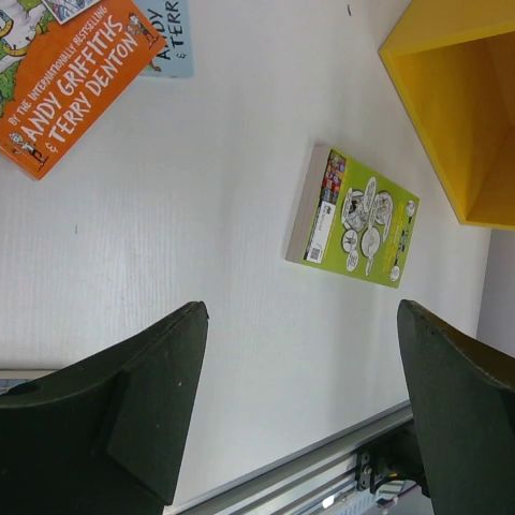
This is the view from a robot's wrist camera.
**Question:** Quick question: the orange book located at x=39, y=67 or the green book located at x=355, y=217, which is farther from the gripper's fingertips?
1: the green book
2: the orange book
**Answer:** 1

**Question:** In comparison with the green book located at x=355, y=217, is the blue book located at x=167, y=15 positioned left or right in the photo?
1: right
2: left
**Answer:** 2

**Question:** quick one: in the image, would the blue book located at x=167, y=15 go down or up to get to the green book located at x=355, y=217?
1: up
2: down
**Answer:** 2

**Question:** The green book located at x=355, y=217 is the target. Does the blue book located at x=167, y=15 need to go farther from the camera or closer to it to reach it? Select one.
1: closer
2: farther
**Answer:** 2

